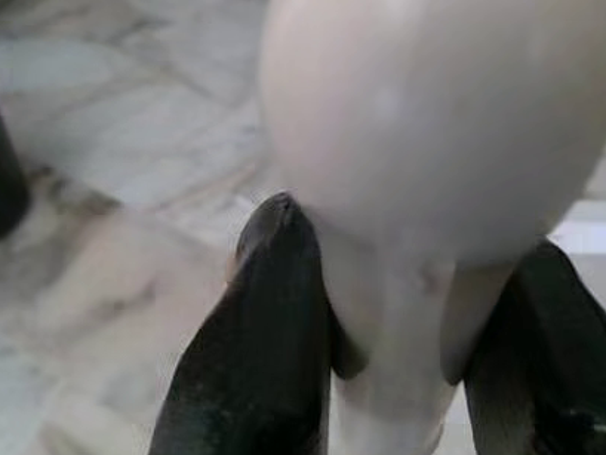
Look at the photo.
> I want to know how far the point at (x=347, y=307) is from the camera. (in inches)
The range from the camera to the point at (x=347, y=307) is 2.7 in.
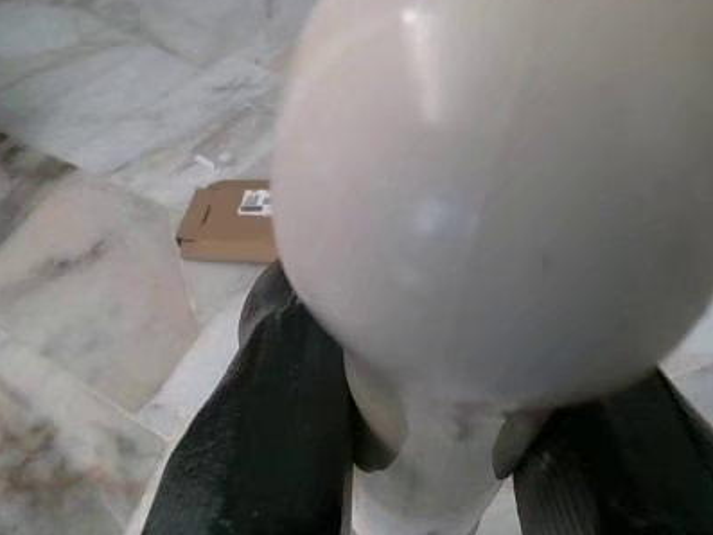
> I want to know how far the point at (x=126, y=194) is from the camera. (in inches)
The range from the camera to the point at (x=126, y=194) is 49.7 in.
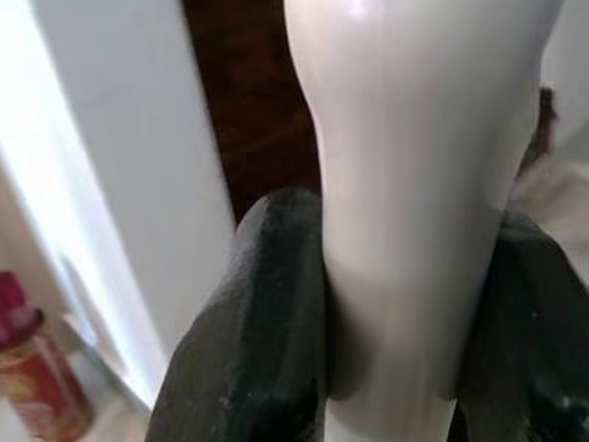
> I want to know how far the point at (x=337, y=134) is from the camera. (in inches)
The range from the camera to the point at (x=337, y=134) is 2.4 in.
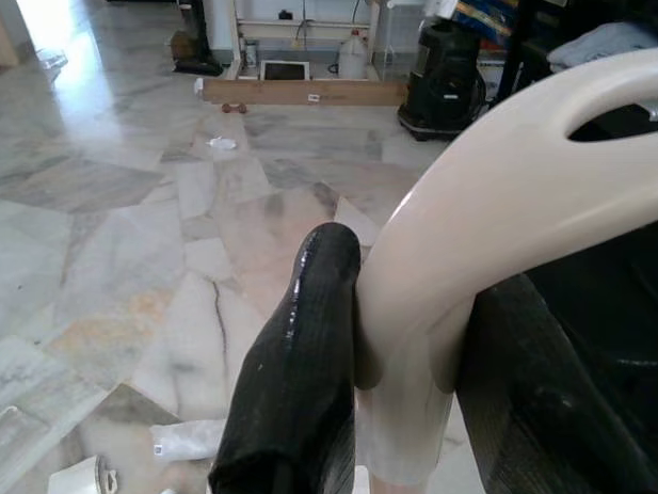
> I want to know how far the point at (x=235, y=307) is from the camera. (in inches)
The range from the camera to the point at (x=235, y=307) is 41.4 in.
